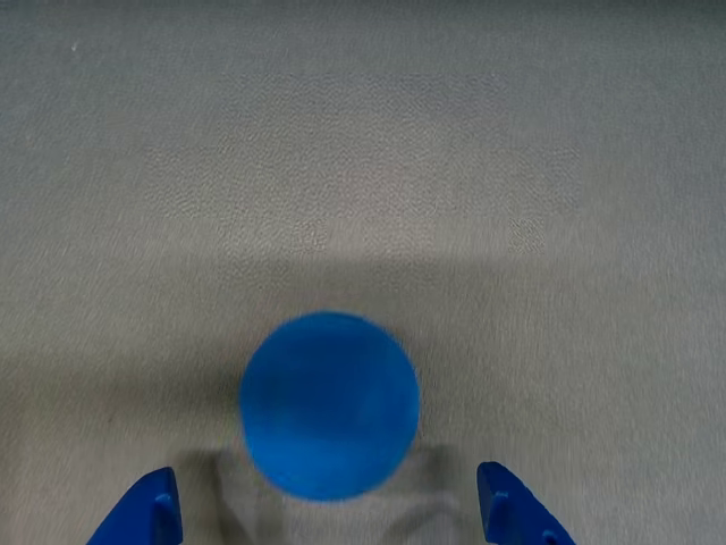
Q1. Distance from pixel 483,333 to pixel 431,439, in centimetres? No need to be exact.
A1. 4 centimeters

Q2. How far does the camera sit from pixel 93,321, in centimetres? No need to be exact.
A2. 13 centimeters

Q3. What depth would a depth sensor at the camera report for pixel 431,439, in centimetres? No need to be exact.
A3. 12 centimeters

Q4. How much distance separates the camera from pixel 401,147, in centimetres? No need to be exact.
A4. 15 centimeters

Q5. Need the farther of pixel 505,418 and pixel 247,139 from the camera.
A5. Pixel 247,139

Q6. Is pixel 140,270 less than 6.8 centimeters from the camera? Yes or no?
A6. No

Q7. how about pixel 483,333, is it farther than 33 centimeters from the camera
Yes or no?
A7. No

